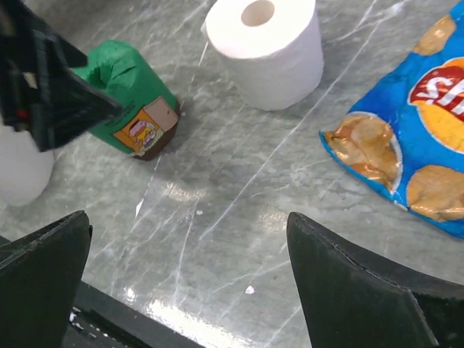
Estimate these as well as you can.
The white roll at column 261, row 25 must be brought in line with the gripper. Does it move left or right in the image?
Left

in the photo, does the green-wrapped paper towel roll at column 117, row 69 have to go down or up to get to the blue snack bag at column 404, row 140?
Down

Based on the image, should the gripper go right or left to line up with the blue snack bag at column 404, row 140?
Right

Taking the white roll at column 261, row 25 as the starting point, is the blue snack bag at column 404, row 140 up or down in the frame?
Down

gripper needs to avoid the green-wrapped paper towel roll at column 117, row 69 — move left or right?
Right

